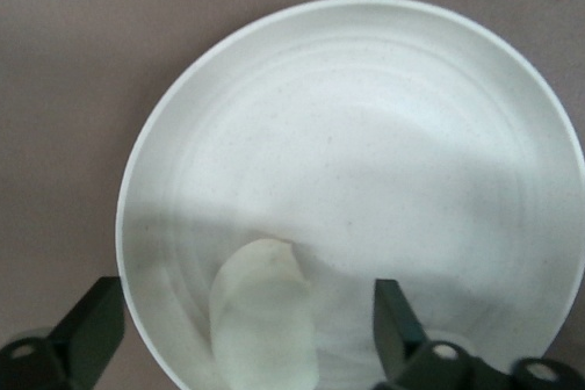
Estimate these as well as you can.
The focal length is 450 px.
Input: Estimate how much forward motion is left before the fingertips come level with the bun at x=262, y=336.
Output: 12 mm
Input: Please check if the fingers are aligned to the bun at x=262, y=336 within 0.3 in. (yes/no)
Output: no
